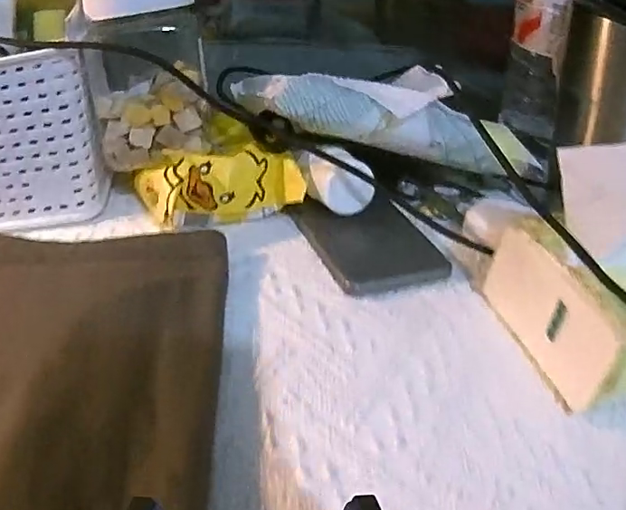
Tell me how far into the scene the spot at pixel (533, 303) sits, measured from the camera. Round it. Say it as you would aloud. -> Twenty-four centimetres.
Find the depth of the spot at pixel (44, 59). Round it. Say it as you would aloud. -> Twenty-seven centimetres.
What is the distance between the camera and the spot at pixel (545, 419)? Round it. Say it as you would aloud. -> Twenty-two centimetres.
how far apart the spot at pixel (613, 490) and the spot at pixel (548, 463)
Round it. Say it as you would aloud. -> Three centimetres.
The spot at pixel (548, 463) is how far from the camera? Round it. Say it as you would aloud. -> Twenty centimetres.
